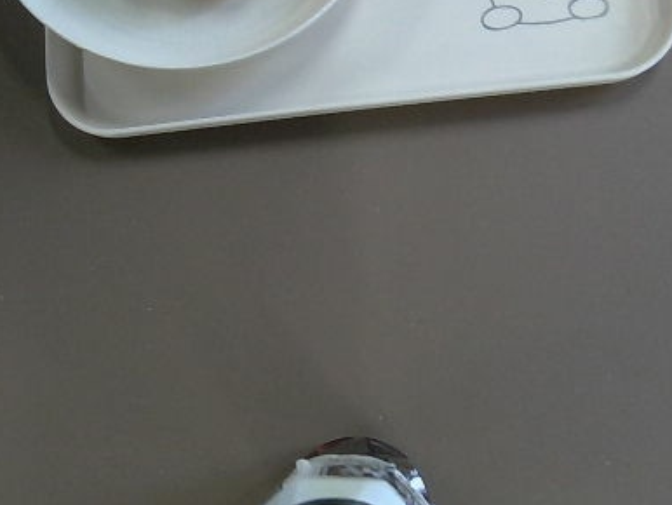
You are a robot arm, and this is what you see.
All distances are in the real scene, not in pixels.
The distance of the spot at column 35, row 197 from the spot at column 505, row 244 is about twenty-four centimetres.
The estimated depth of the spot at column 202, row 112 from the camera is forty-one centimetres.
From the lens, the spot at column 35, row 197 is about forty-one centimetres away.
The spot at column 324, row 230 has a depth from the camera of thirty-nine centimetres.
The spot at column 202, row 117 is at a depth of forty centimetres.
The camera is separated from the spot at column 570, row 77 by thirty-nine centimetres.
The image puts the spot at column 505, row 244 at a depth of thirty-nine centimetres.
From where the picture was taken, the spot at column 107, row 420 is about thirty-nine centimetres away.
